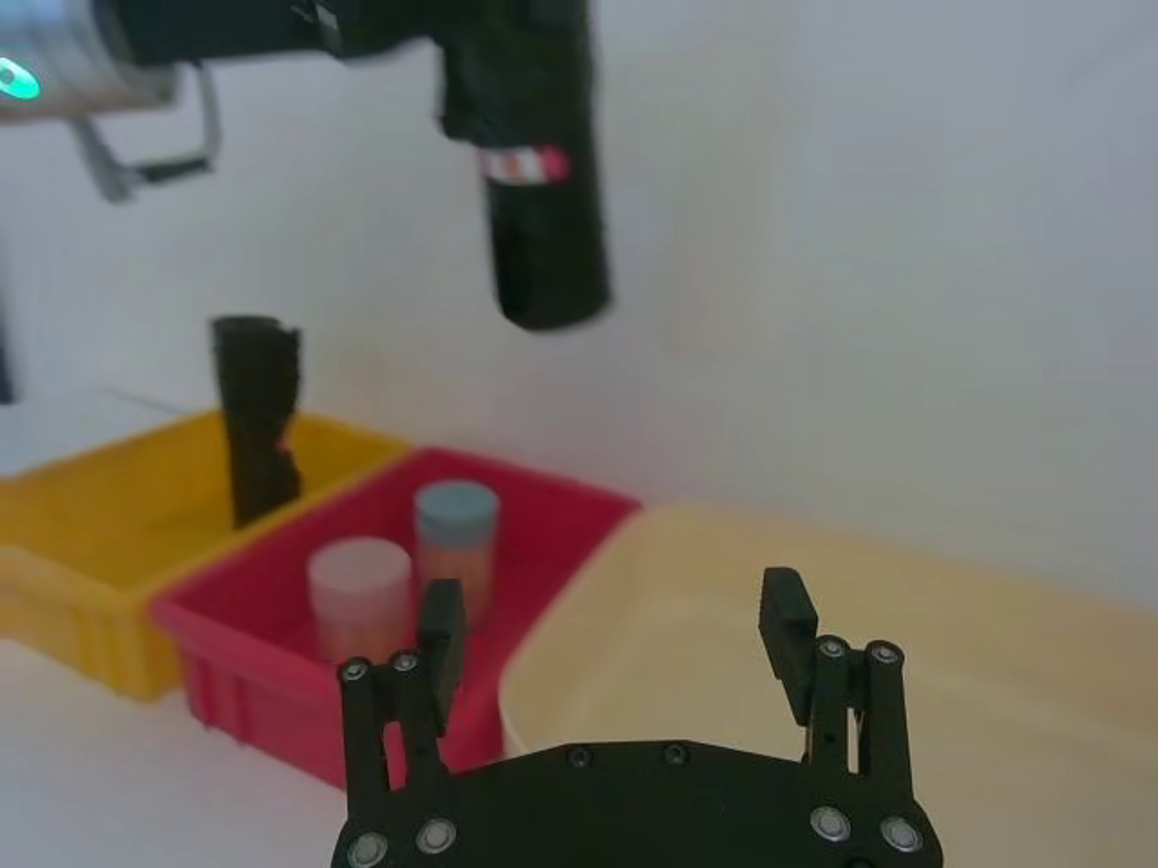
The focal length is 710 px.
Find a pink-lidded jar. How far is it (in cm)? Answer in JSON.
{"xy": [355, 615], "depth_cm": 38.1}
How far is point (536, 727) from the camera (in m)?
0.346
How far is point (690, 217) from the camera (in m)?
0.455
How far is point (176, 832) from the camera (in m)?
0.304
